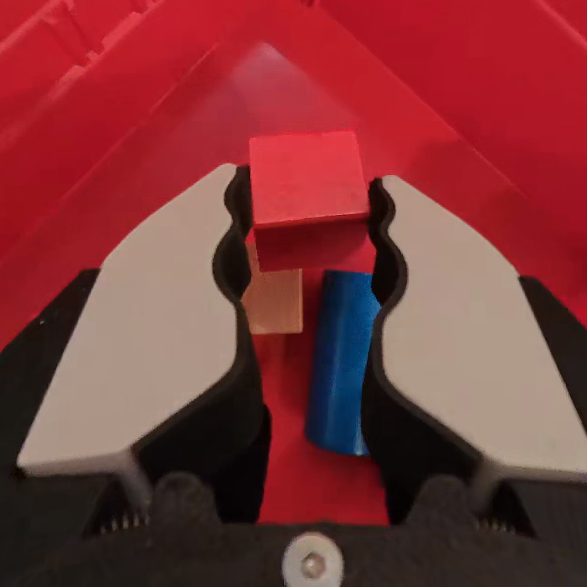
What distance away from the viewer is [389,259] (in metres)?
0.099

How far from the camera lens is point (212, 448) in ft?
0.243

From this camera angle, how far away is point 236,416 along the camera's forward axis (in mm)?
75

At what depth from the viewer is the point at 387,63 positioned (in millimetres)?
196

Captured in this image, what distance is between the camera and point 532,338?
81 millimetres

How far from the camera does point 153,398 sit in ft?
0.239

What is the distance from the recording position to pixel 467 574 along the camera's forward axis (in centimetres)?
5.3

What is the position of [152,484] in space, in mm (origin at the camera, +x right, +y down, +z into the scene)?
(-17, 23, 68)

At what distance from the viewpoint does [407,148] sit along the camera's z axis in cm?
20.3

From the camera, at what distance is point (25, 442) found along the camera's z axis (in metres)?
0.069

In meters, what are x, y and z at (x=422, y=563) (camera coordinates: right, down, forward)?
(0.013, 0.026, 0.054)
